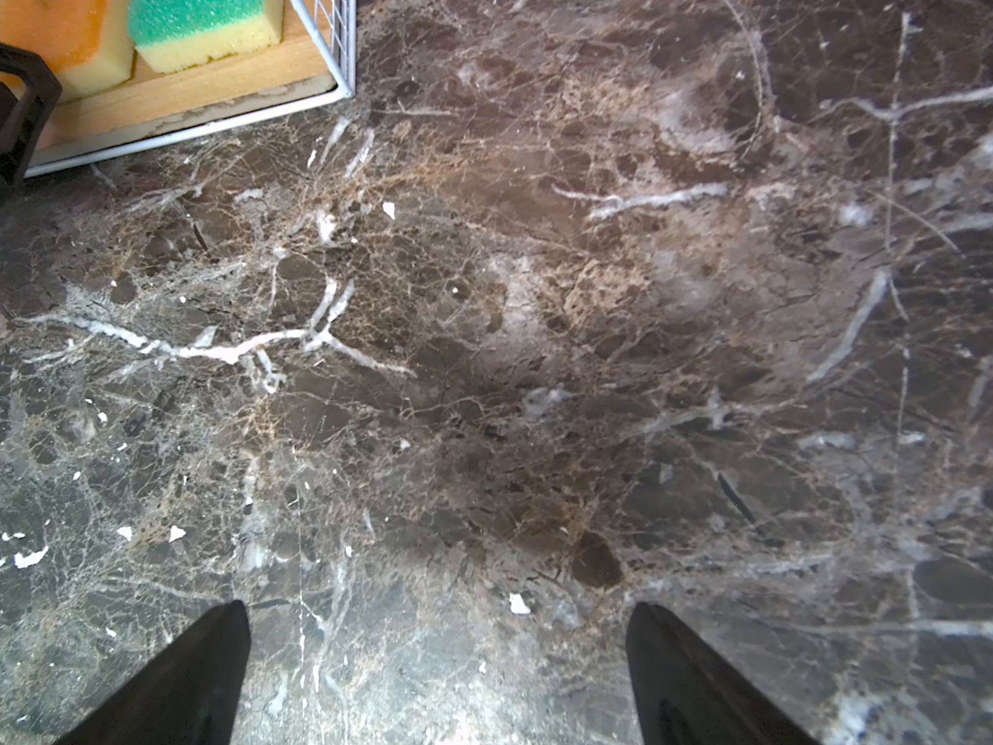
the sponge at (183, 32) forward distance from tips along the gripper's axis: 7.0 in.
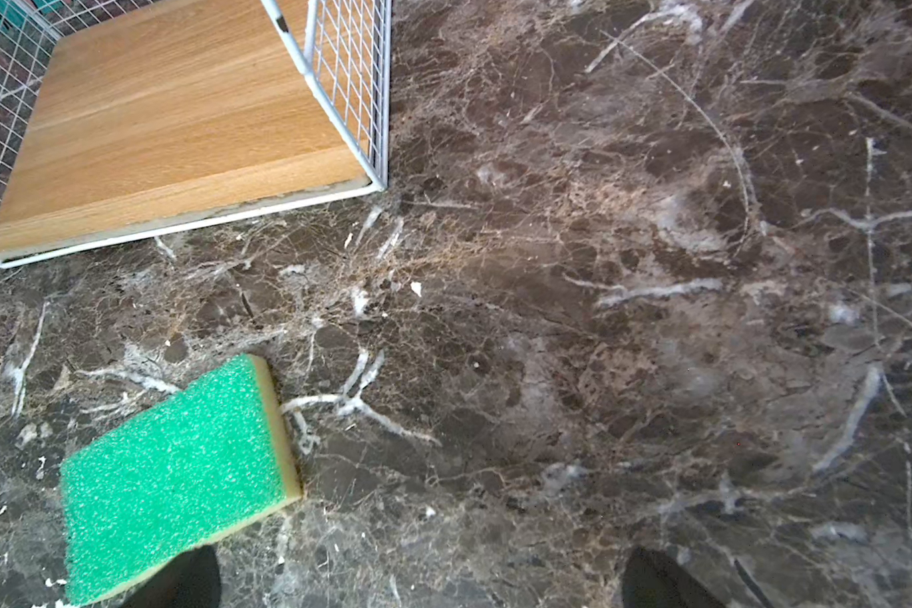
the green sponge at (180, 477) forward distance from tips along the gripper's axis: 3.8 in.
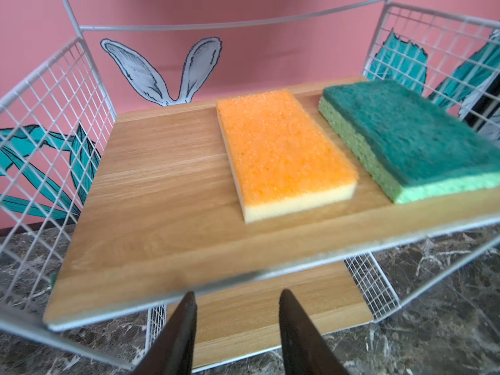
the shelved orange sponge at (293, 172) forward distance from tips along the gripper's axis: 2.1 in.
